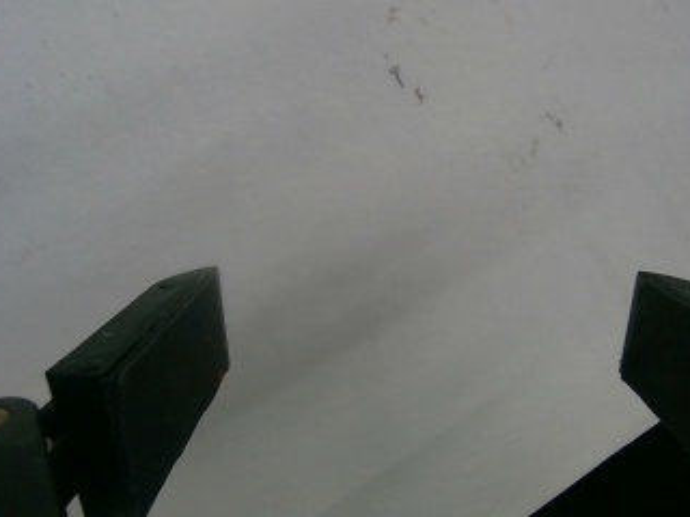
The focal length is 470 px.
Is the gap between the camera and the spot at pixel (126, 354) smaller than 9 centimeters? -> yep
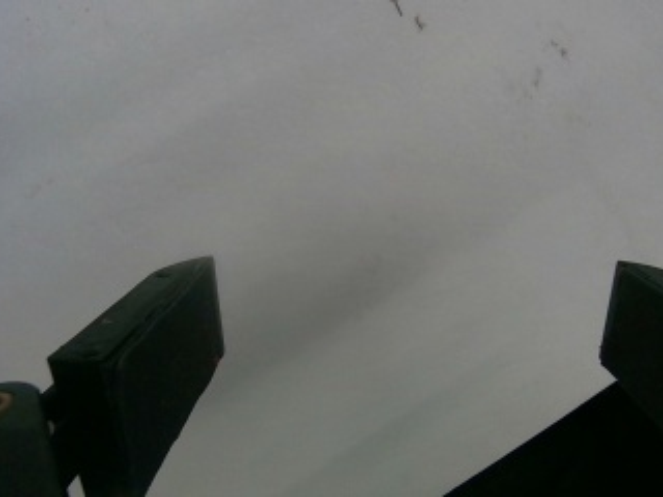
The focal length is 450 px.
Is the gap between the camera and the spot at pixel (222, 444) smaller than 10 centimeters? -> nope
